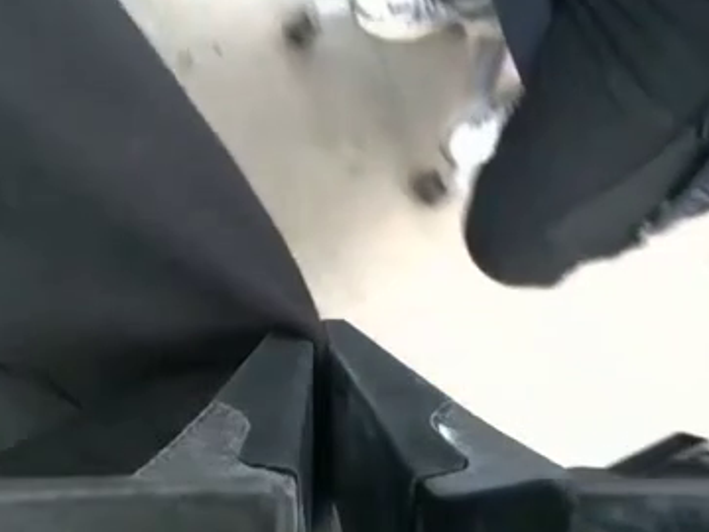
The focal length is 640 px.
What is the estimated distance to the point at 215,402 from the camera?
72 millimetres

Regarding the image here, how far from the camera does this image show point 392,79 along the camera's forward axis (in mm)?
1181

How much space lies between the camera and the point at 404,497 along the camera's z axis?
0.210ft

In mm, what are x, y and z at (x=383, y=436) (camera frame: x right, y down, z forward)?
(3, 18, 70)

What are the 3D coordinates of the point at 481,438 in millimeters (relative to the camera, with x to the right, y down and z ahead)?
(13, 18, 69)

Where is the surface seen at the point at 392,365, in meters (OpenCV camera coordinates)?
(0.005, 0.013, 0.088)

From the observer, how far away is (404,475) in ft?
0.208

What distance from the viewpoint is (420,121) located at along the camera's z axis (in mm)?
1200

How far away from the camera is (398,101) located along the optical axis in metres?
1.185

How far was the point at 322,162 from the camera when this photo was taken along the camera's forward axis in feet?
3.693

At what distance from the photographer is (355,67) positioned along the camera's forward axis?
115.3cm

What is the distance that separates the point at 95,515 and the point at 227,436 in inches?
1.25

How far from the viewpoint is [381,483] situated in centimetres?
7.2

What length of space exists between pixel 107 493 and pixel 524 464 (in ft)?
0.137
